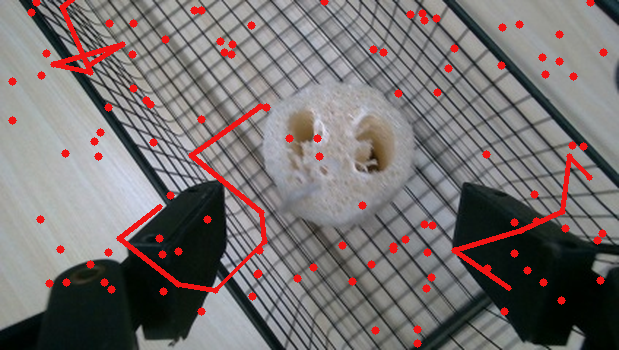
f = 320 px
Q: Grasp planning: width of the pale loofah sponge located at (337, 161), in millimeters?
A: Approximately 59mm
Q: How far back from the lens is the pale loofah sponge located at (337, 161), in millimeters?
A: Approximately 124mm
